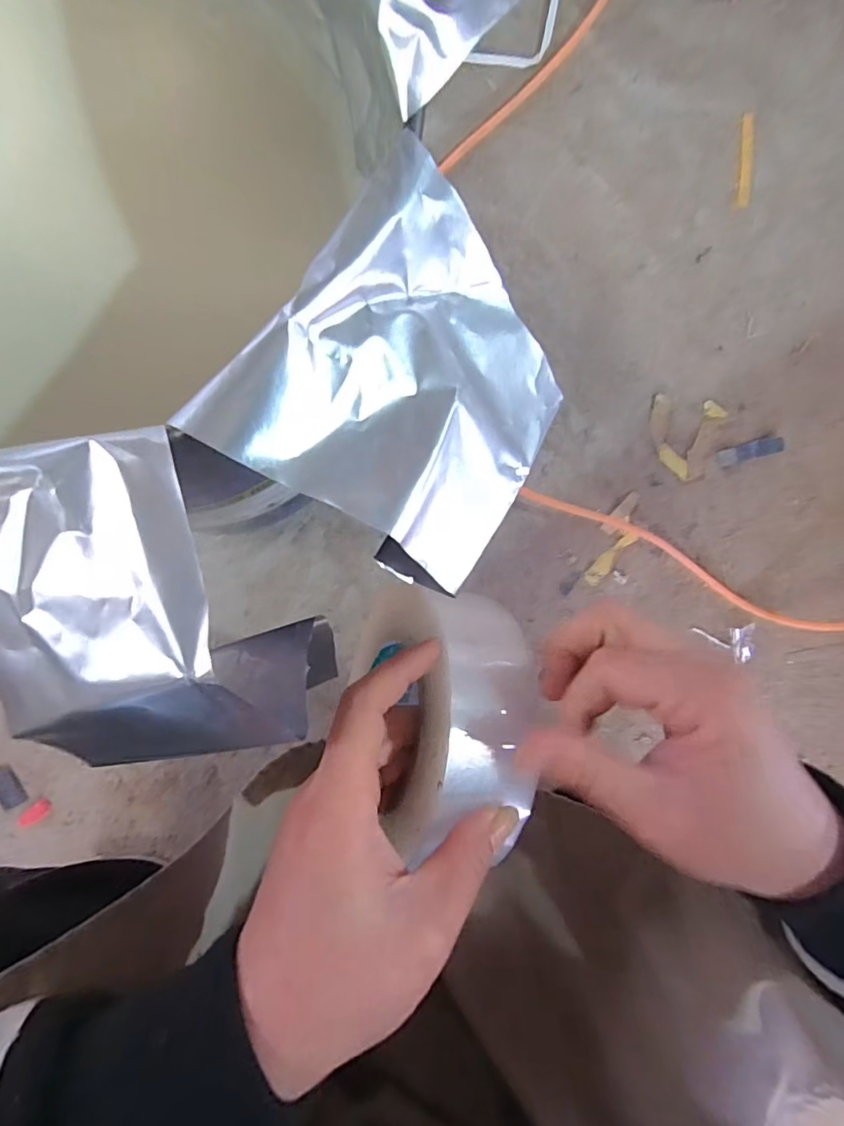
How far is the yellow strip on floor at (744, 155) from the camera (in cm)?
59.5
